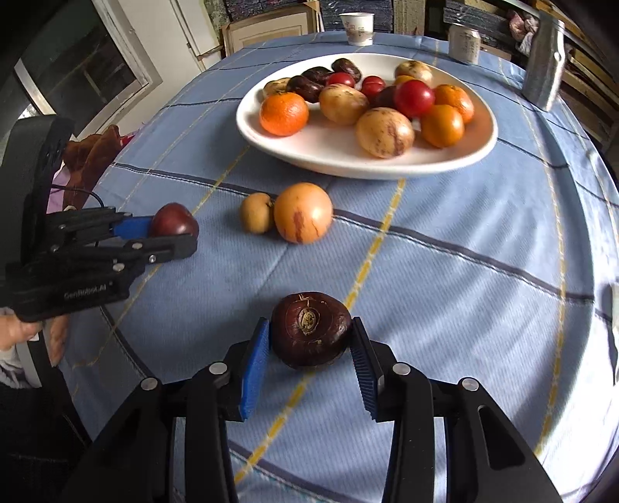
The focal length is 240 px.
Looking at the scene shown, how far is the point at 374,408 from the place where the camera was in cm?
6.8

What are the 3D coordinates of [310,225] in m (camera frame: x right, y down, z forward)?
(0.000, -0.023, 0.141)

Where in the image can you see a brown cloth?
[90, 154]

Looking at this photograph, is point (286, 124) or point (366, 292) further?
point (286, 124)

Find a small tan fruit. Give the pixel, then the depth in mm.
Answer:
[255, 213], 151 mm

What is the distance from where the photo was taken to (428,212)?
15.2cm

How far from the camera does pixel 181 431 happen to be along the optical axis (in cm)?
10.7

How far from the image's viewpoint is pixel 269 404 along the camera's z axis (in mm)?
115

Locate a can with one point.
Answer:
[463,42]

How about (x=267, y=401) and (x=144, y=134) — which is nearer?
(x=267, y=401)

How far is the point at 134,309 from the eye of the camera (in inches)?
6.37

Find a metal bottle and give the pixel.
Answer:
[544, 65]

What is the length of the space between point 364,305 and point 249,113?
210mm

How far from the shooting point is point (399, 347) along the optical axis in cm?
12.0

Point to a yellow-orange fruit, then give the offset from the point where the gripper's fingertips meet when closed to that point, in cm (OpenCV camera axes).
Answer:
(303, 213), offset (-0.6, -6.6, 1.0)

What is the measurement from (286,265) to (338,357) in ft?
0.23

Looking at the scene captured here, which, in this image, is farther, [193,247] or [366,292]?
[193,247]

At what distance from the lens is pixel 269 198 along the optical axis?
0.16m

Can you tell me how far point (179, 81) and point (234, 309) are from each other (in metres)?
1.54

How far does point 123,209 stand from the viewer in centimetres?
23.4

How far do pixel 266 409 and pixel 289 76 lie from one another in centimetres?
33.9

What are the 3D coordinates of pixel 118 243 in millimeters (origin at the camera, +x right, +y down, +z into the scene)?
(-123, -13, 115)

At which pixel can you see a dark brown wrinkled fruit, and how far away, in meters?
(311, 329), 0.113 meters
